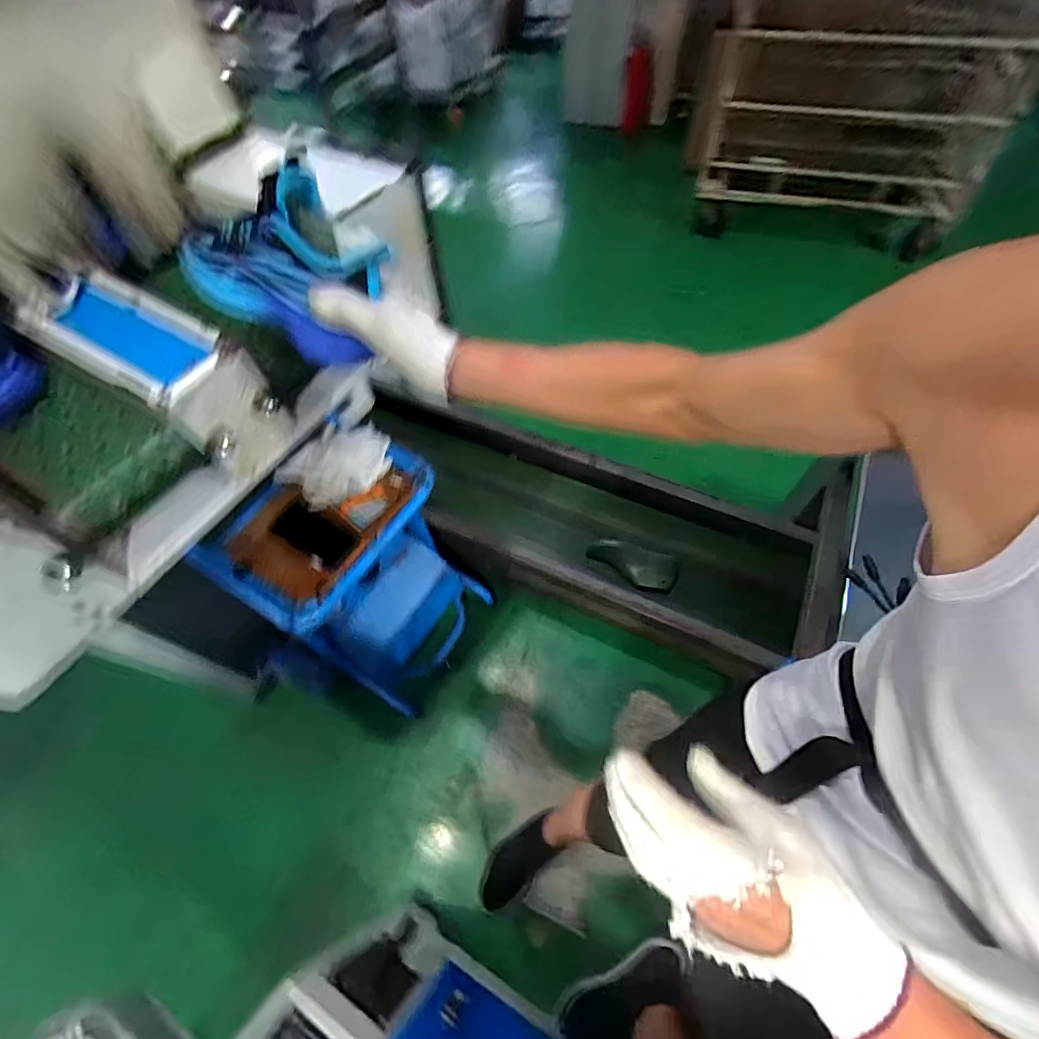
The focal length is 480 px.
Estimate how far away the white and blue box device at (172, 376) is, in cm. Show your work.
Edge pixels: (58, 295), (288, 445)
True size ≈ 34.8 cm
Size in the image = √((288 - 58)² + (445 - 295)²) = 275 px
Distance from the camera = focal length × true size / size in the image = 480 × 34.8 / 275 = 60.7 cm
